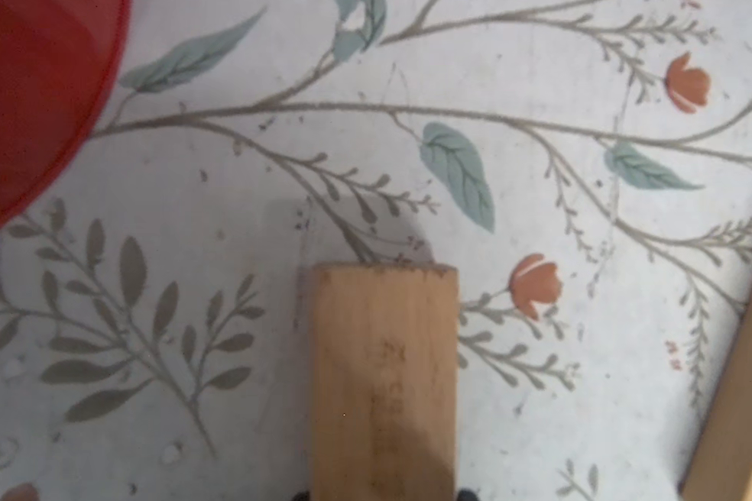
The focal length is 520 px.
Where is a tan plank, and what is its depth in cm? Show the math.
Pixel: (383, 447)
Edge pixels: (311, 476), (454, 477)
Size in the image = √((454 - 311)² + (477 - 476)²) = 143 px
Physical size ≈ 2.4 cm
Depth = focal length · physical size / size in the image = 520 · 2.4 / 143 = 8.7 cm
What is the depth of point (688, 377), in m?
0.113
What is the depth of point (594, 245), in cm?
10.9
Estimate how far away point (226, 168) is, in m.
0.098
